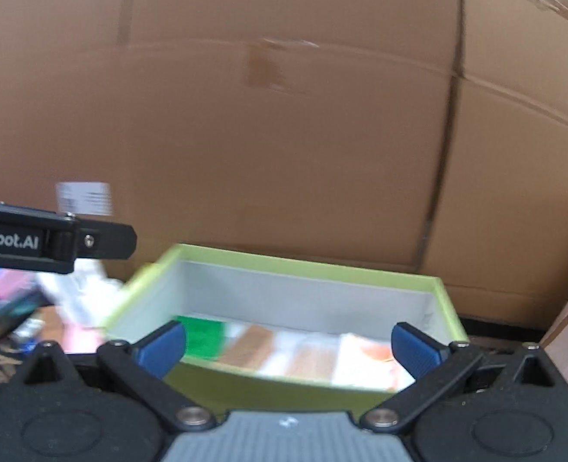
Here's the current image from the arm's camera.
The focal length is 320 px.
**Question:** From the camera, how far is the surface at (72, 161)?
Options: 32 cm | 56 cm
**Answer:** 32 cm

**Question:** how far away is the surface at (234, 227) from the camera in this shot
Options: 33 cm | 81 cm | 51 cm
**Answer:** 33 cm

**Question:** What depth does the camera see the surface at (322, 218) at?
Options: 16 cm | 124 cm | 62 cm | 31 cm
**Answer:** 31 cm

